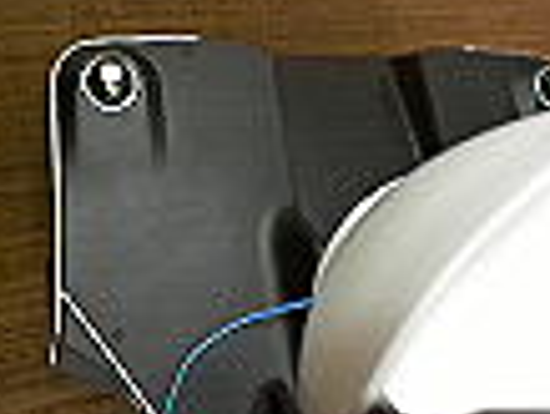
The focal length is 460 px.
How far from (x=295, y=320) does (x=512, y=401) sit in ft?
0.935

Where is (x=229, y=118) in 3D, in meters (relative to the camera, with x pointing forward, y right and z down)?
(0.461, -0.047, -0.090)

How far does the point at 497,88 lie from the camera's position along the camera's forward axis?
1.984 ft

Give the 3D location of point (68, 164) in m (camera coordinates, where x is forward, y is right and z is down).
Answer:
(0.397, -0.187, -0.039)

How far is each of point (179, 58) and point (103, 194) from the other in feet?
0.539

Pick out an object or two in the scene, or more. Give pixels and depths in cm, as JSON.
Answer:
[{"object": "white bowl", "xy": [486, 280], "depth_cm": 13.9}]

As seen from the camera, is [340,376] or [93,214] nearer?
[340,376]

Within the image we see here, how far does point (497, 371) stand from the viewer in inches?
5.63

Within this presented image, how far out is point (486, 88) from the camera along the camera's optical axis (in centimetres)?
59.9

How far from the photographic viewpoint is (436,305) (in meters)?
0.124

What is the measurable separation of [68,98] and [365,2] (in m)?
0.520

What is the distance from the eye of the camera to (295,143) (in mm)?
524

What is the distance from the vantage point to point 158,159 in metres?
0.426

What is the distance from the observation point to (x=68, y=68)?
0.416 metres

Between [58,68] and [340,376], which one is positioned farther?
[58,68]

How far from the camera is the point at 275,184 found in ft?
1.495

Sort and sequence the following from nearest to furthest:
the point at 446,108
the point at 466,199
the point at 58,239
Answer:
the point at 466,199, the point at 58,239, the point at 446,108

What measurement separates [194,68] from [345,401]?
1.321 ft
